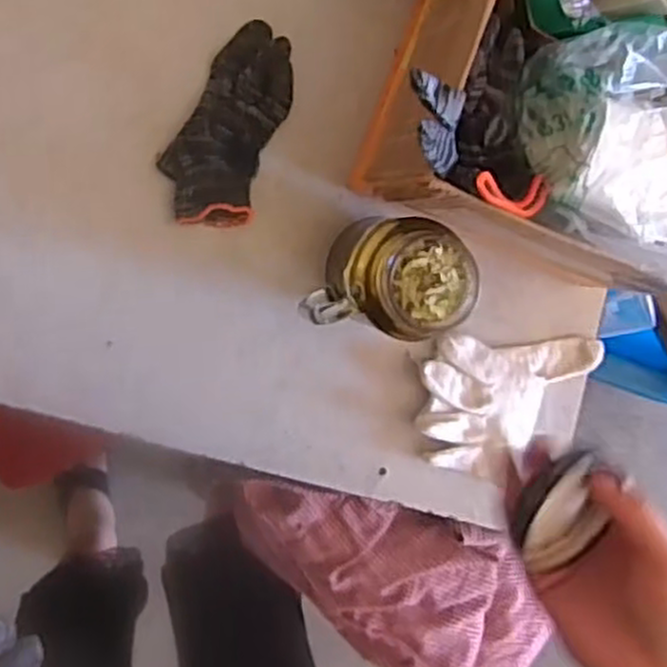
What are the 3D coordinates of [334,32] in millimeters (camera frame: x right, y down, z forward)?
(-1, -258, 601)

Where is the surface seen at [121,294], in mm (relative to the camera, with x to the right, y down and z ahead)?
(-177, -35, 593)

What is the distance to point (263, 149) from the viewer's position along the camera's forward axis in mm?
592

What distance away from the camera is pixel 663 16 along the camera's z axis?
0.503 m

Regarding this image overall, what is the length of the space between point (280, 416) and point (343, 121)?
0.828 feet

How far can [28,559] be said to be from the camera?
117.5cm

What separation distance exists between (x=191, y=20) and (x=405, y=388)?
1.165 ft

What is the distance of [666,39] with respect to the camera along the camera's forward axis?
1.472ft

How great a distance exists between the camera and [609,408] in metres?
1.374

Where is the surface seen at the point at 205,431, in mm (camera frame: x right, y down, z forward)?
(-110, 74, 622)

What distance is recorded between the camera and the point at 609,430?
1.382m

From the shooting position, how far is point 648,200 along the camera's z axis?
0.480 meters

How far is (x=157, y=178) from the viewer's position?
1.906ft

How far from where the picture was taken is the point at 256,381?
2.043ft
